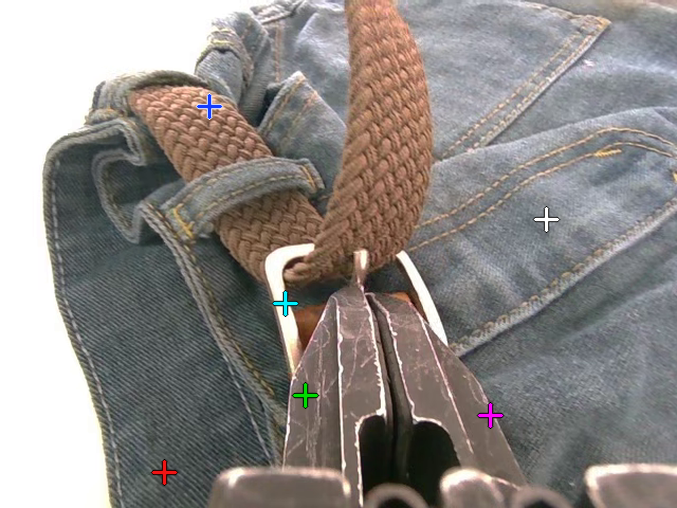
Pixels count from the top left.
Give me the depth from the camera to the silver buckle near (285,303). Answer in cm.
9.7 centimeters

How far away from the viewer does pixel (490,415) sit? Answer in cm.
6.1 centimeters

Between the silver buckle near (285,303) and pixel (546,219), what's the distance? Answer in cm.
8.3 centimeters

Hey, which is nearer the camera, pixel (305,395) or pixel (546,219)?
pixel (305,395)

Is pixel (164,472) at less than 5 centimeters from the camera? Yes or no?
no

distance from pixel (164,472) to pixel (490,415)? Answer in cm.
7.9 centimeters

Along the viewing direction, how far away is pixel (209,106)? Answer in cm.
12.9 centimeters

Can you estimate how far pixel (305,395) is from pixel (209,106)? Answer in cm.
10.1 centimeters

